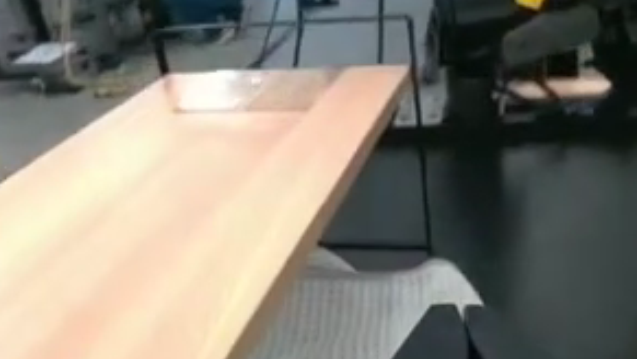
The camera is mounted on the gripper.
**Question:** Determine whether point (281, 187) is positioned farther from the camera than point (583, 167).
**Answer:** Nope.

**Question:** Report the depth value at point (55, 316). In inches, please. Spell it out.
**Answer:** Eleven inches.

**Question:** Any idea how far point (281, 187) is from point (29, 274) in inches? Spell it out.
**Answer:** Five inches.

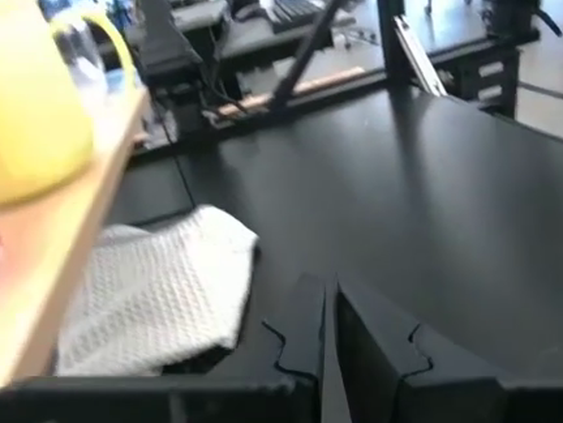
**Question:** Determine whether point (104, 248) is positioned farther from the camera than point (540, 47).
**Answer:** Nope.

**Question:** Report the depth value at point (545, 120). In inches, please. Spell it out.
**Answer:** Ninety inches.

**Question:** Any idea how far point (545, 120) is from point (39, 120) in inches? Spell it out.
**Answer:** One hundred four inches.

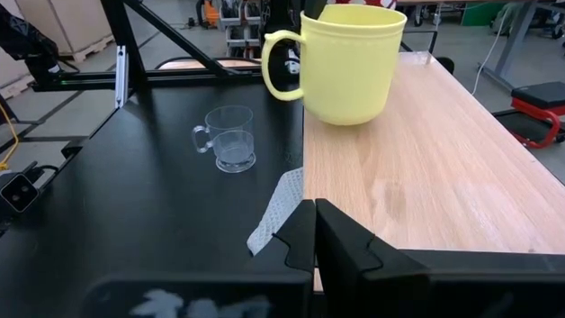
**Question:** Determine whether point (213, 253) is positioned farther from the camera than point (41, 138).
**Answer:** Nope.

**Question:** Report the depth value at point (360, 28). In inches, please. Spell it out.
**Answer:** Nine inches.

**Question:** Any idea how far point (213, 253) is from point (449, 136) in inches? Spell it out.
**Answer:** Eleven inches.

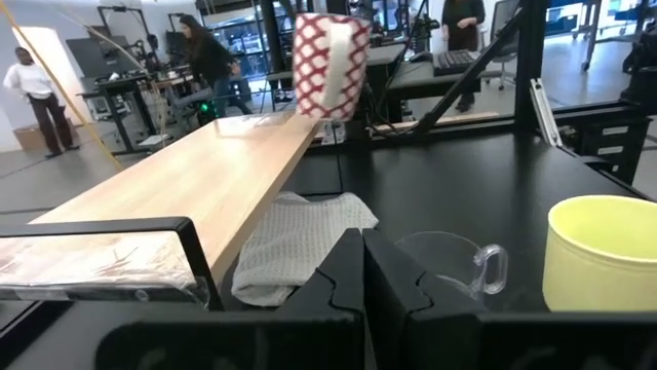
**Question:** Determine whether point (424, 164) is positioned farther from the camera than point (199, 174).
**Answer:** Yep.

**Question:** Report the depth value at point (105, 104). In inches, please. Spell it out.
**Answer:** One hundred fifty-three inches.

**Question:** Any idea how far point (424, 164) is from point (237, 125) in inches? Spell it out.
**Answer:** Thirteen inches.

